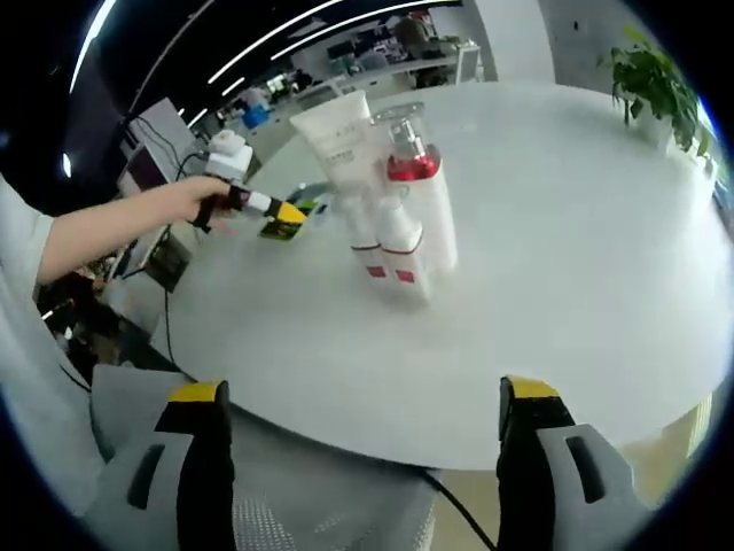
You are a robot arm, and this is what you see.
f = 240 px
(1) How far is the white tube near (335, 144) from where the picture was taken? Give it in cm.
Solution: ~16.6 centimeters
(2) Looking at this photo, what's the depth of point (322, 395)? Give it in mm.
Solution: ~214 millimeters
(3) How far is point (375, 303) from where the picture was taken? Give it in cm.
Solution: ~25.6 centimeters
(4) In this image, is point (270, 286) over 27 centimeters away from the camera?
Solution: Yes
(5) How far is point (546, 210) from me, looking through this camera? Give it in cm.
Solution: ~23.5 centimeters
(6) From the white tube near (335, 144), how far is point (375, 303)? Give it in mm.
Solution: ~162 millimeters
